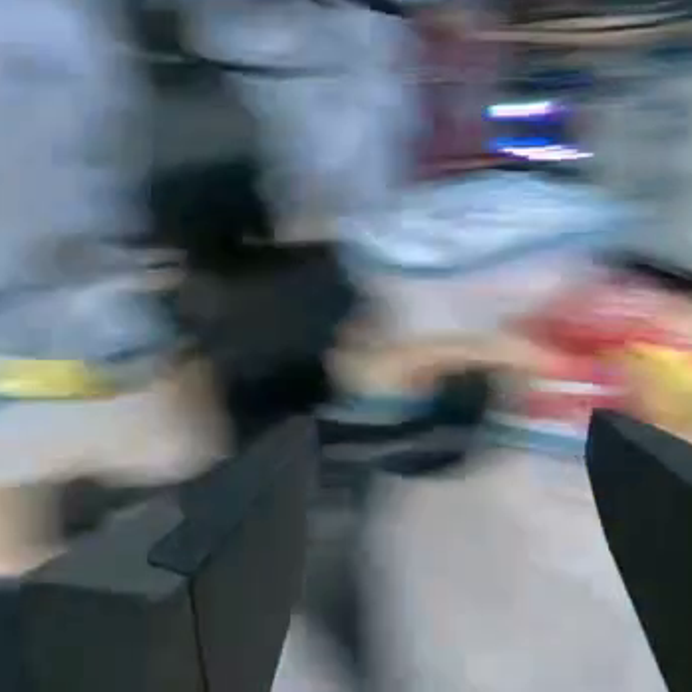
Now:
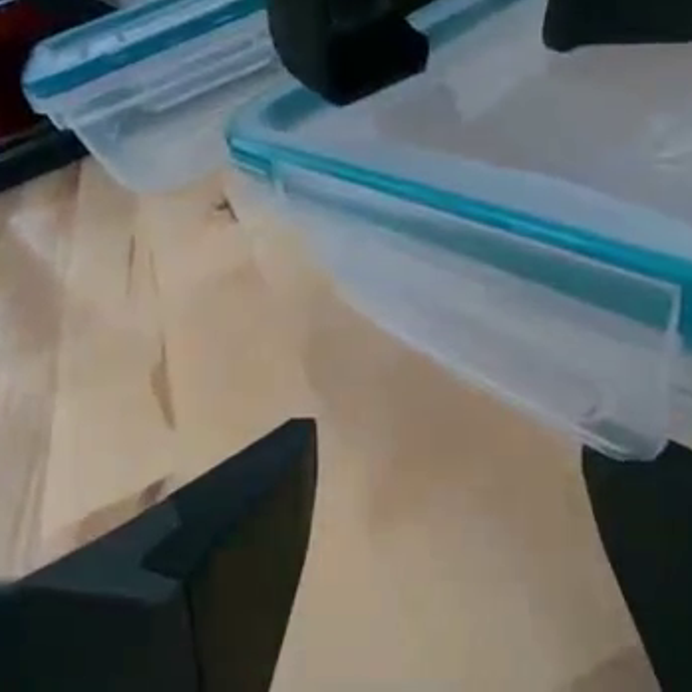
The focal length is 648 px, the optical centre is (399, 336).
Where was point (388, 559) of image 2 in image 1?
out of view
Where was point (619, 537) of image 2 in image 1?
on the gripper
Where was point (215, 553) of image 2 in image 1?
on the gripper
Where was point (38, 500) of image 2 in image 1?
out of view
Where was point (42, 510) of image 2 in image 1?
out of view
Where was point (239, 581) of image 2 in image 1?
on the gripper
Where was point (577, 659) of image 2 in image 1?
out of view
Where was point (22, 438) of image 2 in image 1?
out of view
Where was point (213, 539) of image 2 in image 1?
on the gripper
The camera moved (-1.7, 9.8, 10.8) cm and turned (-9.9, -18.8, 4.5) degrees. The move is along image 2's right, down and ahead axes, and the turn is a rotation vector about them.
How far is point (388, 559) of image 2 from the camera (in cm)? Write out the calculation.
Match in image 1: out of view, so can't triangulate
Depth ≈ 15.7 cm
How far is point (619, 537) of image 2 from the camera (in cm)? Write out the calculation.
Match in image 1: it moves with the camera, so can't triangulate
Depth ≈ 9.4 cm
